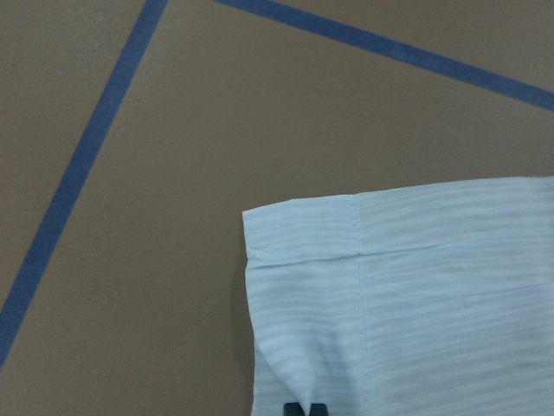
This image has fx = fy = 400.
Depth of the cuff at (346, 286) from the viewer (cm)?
about 16.8 cm

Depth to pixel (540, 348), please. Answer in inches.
about 6.5 in

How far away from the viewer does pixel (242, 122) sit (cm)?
about 18.3 cm

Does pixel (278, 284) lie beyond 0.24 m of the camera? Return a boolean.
false

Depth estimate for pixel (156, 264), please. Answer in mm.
about 169 mm

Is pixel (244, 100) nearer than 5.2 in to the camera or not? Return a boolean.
false

